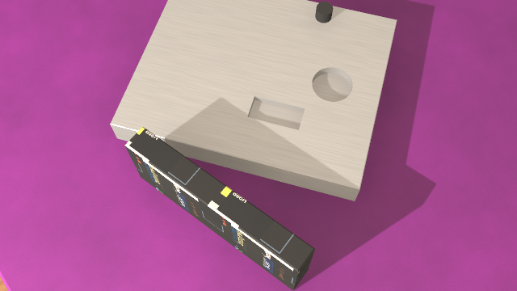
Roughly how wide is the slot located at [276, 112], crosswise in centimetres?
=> ~1.7 cm
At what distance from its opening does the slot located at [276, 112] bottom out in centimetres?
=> ~0.5 cm
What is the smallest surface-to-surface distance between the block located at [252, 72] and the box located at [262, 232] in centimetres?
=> ~0.8 cm
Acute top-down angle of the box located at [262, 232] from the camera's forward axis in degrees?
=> ~53°
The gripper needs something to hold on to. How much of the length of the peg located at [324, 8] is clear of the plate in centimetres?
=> ~0.9 cm
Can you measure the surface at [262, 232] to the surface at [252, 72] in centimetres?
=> ~12.9 cm
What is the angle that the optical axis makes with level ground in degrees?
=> ~64°
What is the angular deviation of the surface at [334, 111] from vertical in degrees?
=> ~90°
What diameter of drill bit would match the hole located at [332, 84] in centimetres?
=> ~2.8 cm
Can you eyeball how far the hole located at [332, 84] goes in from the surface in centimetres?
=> ~0.7 cm
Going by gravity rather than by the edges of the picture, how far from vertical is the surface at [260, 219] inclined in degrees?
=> ~90°
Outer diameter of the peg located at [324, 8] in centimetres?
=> ~1.2 cm
